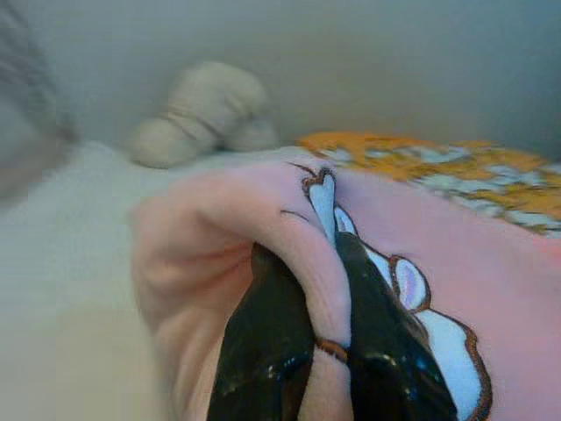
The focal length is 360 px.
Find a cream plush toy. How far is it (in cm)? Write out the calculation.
Position in the image: (216, 109)
Endpoints: (141, 123), (267, 99)
Size in pixels = √((267 - 141)² + (123 - 99)²) = 128 px
True size ≈ 36.6 cm
Distance from the camera = focal length × true size / size in pixels = 360 × 36.6 / 128 = 102.9 cm
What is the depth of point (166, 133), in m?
0.964
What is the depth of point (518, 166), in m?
1.089
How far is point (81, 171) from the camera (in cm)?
91.9
